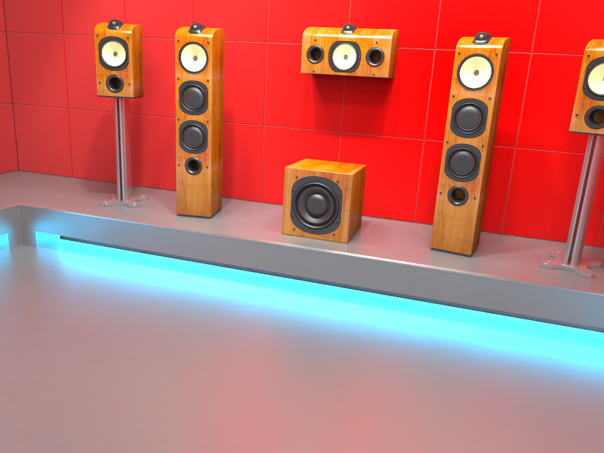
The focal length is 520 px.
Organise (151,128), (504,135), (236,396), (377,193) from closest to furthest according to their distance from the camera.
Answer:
(236,396) < (504,135) < (377,193) < (151,128)

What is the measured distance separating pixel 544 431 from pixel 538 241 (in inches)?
57.8

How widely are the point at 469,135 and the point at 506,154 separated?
1.92 feet

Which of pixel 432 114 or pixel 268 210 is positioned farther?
pixel 268 210

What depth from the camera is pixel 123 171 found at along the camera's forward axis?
3.13 m

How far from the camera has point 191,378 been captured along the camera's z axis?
186cm

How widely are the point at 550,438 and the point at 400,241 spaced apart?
1293 mm

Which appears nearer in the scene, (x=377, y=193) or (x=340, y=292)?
(x=340, y=292)

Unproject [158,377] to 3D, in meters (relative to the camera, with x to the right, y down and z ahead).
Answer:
(-0.51, 0.54, 1.86)

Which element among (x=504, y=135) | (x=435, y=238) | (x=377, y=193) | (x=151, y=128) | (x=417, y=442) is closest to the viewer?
(x=417, y=442)

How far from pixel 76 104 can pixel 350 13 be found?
2.03m

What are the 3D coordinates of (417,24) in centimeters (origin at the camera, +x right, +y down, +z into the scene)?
(64, -112, 290)

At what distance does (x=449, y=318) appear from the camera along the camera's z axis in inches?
97.6

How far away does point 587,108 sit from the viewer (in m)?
2.28

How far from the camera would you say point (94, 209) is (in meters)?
3.05

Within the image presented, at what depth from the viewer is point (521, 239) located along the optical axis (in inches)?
116

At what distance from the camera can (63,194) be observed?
11.0 ft

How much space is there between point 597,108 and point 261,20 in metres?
1.92

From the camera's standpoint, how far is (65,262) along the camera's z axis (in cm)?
289

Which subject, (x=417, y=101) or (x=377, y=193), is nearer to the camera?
(x=417, y=101)

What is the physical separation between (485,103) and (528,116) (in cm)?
59

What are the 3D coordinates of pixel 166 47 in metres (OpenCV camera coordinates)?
(-0.88, -1.16, 3.39)

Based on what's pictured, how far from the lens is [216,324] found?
2.28 m
